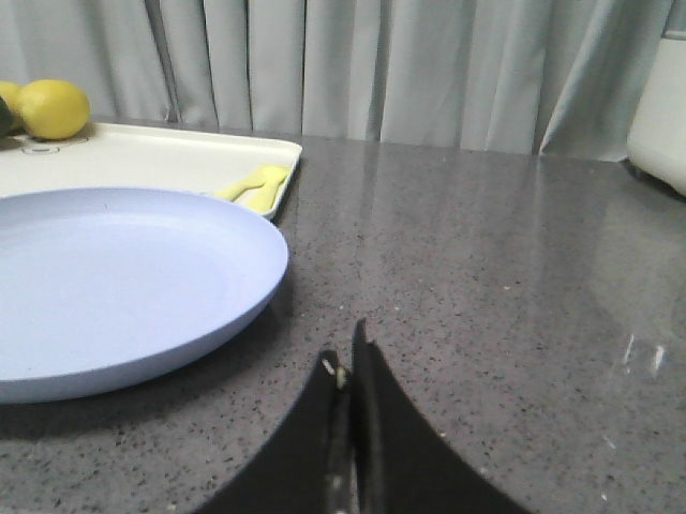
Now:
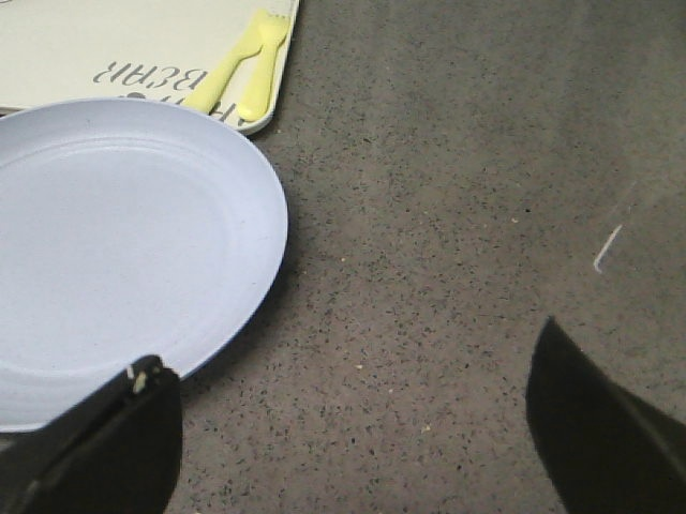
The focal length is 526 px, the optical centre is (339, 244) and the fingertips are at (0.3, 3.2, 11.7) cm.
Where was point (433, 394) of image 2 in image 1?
[445, 408]
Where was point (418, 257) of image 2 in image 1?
[416, 308]
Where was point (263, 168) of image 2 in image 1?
[270, 231]
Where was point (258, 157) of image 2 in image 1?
[267, 225]
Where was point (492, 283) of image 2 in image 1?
[493, 328]
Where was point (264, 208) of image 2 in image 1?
[265, 256]
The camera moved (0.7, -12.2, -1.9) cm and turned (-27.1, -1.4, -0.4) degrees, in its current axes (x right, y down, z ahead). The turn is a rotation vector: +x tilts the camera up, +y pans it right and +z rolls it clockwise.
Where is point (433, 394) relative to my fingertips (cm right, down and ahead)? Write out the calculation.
In image 1: (445, 408)
Lens distortion: small
Corrected for the turn = (445, 408) rotated by (27.1, 1.4, 0.4) degrees = (455, 154)
Shift in y = 154 - 394 = -240 px
Pixels from centre = 154 - 244 = -90 px
Depth = (focal length · move down - pixels from centre · move ahead) / shift = (526 · (-12.2) - (-90) · (-1.9)) / (-240) = (-6417.2 - 171) / (-240) = -6588.2 / (-240) = 27.5 cm
Right of the camera = (x - centre x) · depth / focal length = (433 - 339) · 27.5 / 526 = 4.9 cm
Down from the camera = (y - centre y) · depth / focal length = (394 - 244) · 27.5 / 526 = 7.8 cm
Offset = (right, down, depth) - fingertips = (4.9, 7.8, 27.5) - (0.3, 3.2, 11.7) = (4.6, 4.6, 15.8) cm
Is that point where the fingertips would close? no
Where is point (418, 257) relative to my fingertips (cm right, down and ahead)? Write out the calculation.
In image 1: (416, 308)
Lens distortion: small
Corrected for the turn = (416, 308) rotated by (27.1, 1.4, 0.4) degrees = (435, 51)
Shift in y = 51 - 257 = -206 px
Pixels from centre = 51 - 244 = -193 px
Depth = (focal length · move down - pixels from centre · move ahead) / shift = (526 · (-12.2) - (-193) · (-1.9)) / (-206) = (-6417.2 - 366.7) / (-206) = -6783.9 / (-206) = 32.9 cm
Right of the camera = (x - centre x) · depth / focal length = (418 - 339) · 32.9 / 526 = 4.9 cm
Down from the camera = (y - centre y) · depth / focal length = (257 - 244) · 32.9 / 526 = 0.8 cm
Offset = (right, down, depth) - fingertips = (4.9, 0.8, 32.9) - (0.3, 3.2, 11.7) = (4.6, -2.4, 21.2) cm
Is that point where the fingertips would close? no
